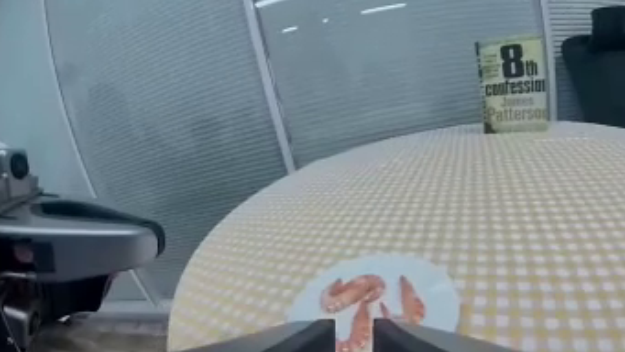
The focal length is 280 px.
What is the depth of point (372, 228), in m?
0.388
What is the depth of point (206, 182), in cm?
110.2
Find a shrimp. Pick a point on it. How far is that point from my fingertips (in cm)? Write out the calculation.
Where the fingertips would meet: at (334, 314), depth ≈ 10.7 cm
Shrimp: at (369, 290), depth ≈ 25.8 cm
Ahead = object depth - fingertip depth = 25.8 - 10.7 = 15.1 cm
Right of the fingertips ≈ 2.4 cm
Down from the fingertips ≈ 5.0 cm
Distance = sqrt(ahead^2 + right^2 + down^2) = sqrt(15.1^2 + 2.4^2 + 5.0^2) = 16.1 cm
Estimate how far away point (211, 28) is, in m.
0.897
